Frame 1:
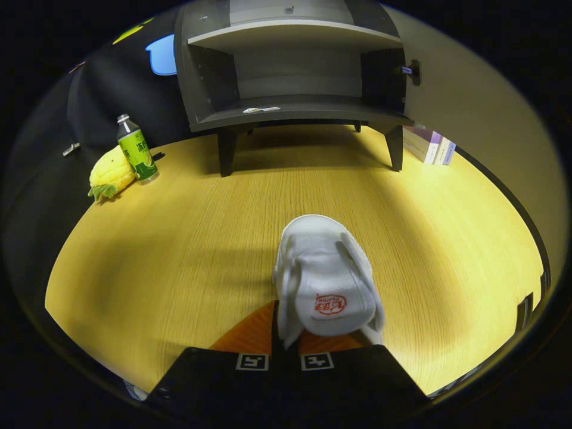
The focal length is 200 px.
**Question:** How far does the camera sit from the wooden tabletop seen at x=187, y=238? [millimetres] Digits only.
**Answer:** 230

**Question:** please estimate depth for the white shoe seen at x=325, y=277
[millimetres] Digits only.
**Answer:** 124

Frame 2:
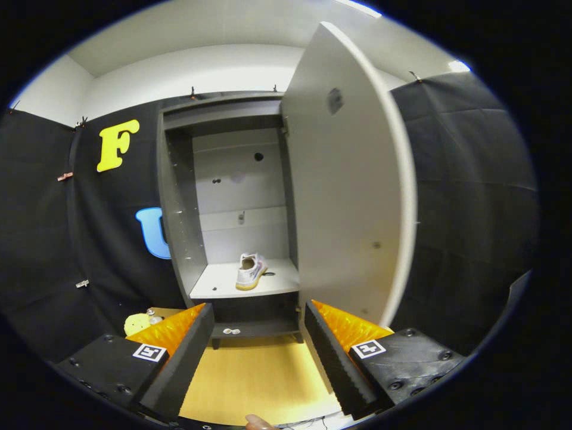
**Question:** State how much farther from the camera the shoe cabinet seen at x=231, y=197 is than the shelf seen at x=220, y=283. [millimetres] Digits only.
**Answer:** 179

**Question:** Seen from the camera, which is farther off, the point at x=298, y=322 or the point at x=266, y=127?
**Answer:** point at x=266, y=127

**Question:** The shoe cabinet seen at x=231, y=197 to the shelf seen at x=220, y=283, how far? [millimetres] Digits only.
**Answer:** 372

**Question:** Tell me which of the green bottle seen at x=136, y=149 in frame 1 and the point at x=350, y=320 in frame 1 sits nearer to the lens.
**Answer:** point at x=350, y=320 in frame 1

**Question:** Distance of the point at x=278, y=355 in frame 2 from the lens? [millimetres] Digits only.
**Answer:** 509

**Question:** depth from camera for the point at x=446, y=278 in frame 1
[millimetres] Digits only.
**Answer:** 156

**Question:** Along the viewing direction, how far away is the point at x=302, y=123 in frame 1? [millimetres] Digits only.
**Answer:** 547

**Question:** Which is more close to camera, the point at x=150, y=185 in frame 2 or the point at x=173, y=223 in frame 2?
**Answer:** point at x=173, y=223 in frame 2

